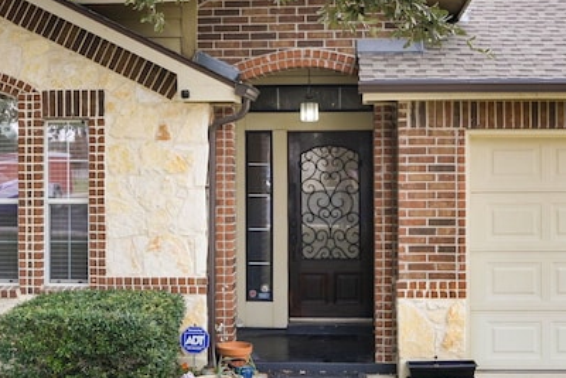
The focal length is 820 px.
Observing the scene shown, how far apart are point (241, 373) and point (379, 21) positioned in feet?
13.2

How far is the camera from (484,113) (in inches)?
333

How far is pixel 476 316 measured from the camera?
8.76 meters

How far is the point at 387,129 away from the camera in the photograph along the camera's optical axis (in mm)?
8899

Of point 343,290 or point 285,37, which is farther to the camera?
point 343,290

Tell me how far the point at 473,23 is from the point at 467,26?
0.12 m

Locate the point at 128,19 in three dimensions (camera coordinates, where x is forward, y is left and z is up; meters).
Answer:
(9.27, 1.76, 1.93)

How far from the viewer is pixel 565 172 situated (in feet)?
28.6

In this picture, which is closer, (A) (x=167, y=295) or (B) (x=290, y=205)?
(A) (x=167, y=295)

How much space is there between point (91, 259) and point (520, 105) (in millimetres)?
4678

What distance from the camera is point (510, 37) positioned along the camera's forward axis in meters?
9.23

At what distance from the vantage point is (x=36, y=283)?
8378mm

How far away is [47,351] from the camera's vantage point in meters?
7.22

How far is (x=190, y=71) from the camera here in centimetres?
799

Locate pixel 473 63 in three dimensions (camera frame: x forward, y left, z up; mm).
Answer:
(8522, -1990, 1317)

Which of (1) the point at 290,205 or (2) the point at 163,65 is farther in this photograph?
(1) the point at 290,205

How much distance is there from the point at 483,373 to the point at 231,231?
3104mm

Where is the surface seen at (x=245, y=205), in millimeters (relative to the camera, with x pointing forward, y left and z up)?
(10850, 496, -224)

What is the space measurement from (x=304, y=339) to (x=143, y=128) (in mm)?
3511

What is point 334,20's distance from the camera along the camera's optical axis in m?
7.35

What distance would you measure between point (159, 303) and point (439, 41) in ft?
11.7
